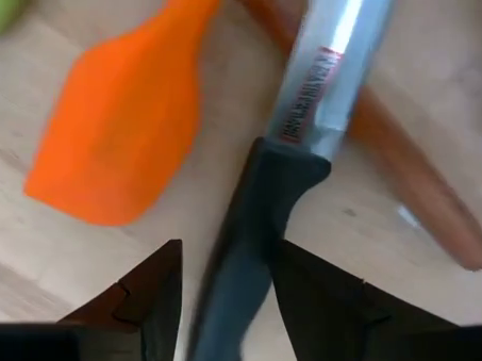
the knife located at (287, 168) left-right relation to gripper: right
jaw alignment to the orange spatula: left: 29mm and up: 42mm
depth to the orange spatula: 91mm
